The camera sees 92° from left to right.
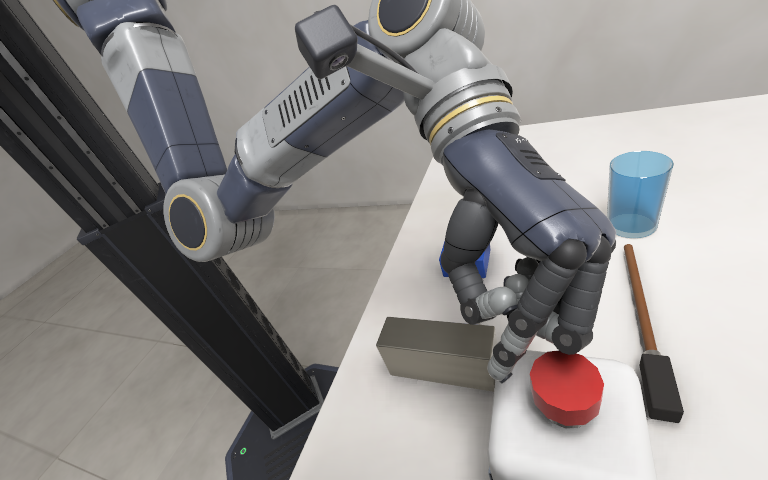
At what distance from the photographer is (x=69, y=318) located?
2476 millimetres

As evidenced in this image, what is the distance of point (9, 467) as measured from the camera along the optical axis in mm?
1645

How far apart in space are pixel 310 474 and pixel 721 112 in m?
0.850

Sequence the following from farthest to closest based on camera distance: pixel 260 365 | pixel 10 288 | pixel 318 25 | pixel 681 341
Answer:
pixel 10 288 > pixel 260 365 > pixel 681 341 > pixel 318 25

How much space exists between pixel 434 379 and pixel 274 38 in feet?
6.731

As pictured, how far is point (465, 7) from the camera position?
247 mm

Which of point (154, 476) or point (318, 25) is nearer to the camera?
point (318, 25)

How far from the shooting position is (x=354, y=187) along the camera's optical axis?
7.994 ft

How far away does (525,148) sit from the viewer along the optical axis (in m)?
0.218

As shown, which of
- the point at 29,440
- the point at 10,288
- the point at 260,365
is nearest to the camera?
the point at 260,365

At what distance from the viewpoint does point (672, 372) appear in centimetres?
33.0

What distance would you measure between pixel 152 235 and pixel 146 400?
142.4 centimetres

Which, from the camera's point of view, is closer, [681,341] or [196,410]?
[681,341]

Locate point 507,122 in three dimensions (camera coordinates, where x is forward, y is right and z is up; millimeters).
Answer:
(224, 75, 71)

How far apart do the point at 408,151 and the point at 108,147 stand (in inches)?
65.41

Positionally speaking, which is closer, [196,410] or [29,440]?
[196,410]

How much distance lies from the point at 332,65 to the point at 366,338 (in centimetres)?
36.1

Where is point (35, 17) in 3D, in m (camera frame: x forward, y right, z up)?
(2.344, -2.209, 1.411)

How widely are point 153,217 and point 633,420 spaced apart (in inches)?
30.27

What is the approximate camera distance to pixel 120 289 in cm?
258.2

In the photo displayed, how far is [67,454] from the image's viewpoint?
5.282 feet

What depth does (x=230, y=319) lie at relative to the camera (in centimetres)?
87.1

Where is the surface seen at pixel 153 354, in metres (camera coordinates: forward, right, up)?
(1.956, -1.220, -0.606)
